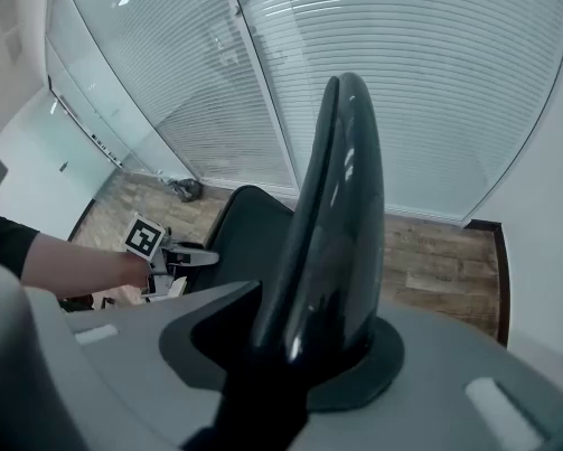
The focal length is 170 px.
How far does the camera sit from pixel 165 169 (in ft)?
5.504

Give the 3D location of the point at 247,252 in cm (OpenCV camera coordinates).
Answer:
(-6.7, 5.4, 33.7)

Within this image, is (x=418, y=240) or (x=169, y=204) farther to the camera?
(x=169, y=204)

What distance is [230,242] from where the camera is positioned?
346 mm

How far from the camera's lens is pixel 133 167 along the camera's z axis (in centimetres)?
219.5

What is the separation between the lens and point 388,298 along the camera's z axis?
76.5 cm

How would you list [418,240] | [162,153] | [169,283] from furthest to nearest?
1. [162,153]
2. [418,240]
3. [169,283]

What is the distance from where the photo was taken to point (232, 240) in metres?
0.346

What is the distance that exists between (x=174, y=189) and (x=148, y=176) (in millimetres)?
1198

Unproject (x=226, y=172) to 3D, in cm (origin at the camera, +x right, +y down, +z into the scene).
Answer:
(-45.6, -42.5, 131.1)

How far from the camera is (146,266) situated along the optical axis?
0.887ft

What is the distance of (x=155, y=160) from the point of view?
62.08 inches

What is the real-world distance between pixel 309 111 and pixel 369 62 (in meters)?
0.302

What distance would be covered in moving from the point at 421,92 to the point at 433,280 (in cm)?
89.4

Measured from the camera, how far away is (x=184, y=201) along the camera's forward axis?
159.0 centimetres

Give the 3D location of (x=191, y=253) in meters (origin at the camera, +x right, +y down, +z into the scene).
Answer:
(-0.177, 0.059, 0.318)

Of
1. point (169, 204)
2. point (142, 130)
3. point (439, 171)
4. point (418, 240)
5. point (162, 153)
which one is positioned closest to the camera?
point (439, 171)

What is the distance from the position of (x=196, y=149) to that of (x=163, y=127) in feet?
1.059

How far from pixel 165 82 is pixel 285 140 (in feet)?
2.605

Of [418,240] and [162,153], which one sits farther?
[162,153]

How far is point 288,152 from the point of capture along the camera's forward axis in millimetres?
830

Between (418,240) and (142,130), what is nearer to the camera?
(418,240)

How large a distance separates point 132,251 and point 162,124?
1.269 m
